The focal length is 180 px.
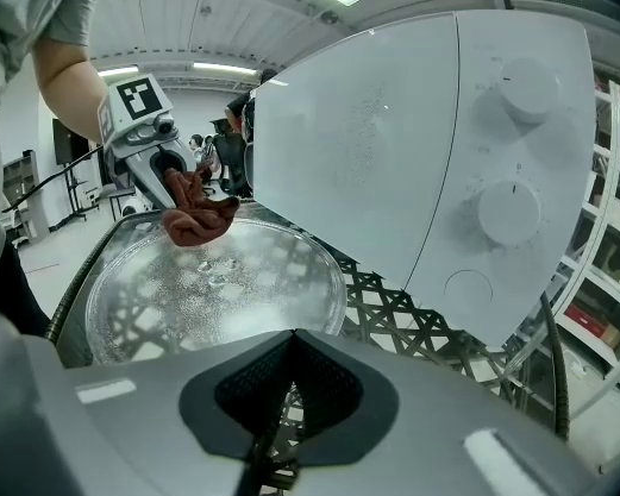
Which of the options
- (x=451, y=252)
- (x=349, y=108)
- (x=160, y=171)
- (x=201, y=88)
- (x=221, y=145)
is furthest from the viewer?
(x=201, y=88)

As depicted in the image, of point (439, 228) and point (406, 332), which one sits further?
point (406, 332)

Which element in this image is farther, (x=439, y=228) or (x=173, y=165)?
(x=173, y=165)

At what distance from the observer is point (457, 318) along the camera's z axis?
0.115 m

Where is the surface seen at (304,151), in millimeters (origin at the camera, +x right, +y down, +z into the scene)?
(-7, -127, 218)

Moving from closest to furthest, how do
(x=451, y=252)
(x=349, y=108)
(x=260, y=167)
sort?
(x=451, y=252)
(x=349, y=108)
(x=260, y=167)

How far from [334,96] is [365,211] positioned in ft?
0.424

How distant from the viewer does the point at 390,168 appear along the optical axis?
13.7 cm

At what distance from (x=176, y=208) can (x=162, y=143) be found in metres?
0.105

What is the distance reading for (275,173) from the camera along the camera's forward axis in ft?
0.948

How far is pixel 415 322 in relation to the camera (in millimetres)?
158

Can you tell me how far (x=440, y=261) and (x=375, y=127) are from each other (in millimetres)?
123

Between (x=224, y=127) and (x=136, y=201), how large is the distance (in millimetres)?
1215

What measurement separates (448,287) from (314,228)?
0.164m

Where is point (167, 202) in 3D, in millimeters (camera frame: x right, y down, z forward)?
(-185, -58, 189)

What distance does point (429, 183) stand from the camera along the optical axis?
11.6cm

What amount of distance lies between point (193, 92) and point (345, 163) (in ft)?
19.183

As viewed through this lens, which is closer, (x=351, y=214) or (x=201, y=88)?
(x=351, y=214)

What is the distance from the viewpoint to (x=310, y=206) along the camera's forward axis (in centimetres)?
23.5

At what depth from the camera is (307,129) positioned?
203 millimetres

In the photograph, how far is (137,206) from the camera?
1.324 metres

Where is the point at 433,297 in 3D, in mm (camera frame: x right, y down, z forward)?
(101, 41, 130)

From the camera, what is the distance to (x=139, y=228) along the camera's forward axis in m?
0.261
